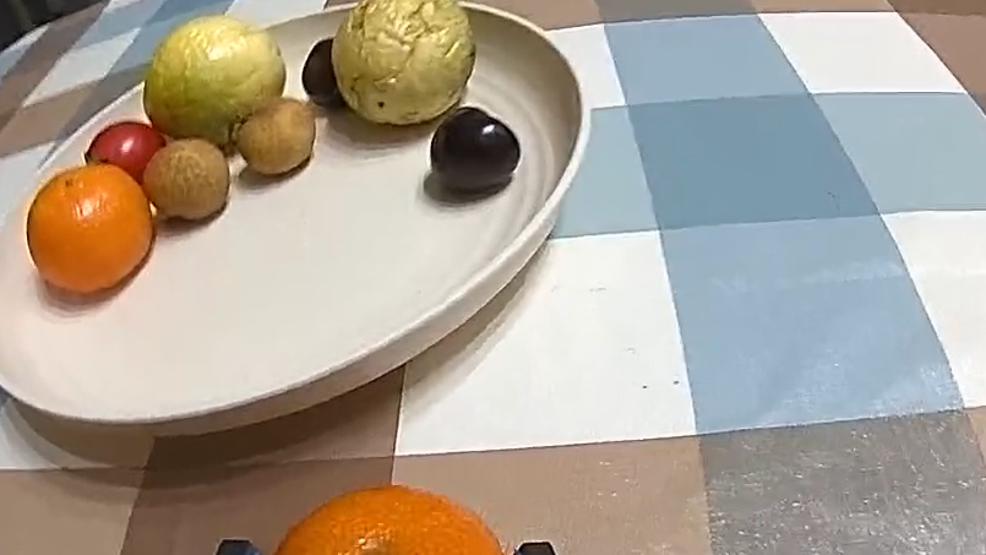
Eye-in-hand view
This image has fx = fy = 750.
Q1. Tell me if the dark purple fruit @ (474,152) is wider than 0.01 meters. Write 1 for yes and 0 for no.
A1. 1

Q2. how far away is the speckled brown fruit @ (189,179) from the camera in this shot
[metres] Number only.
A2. 0.223

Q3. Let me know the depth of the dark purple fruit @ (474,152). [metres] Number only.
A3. 0.196

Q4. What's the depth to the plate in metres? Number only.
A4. 0.206

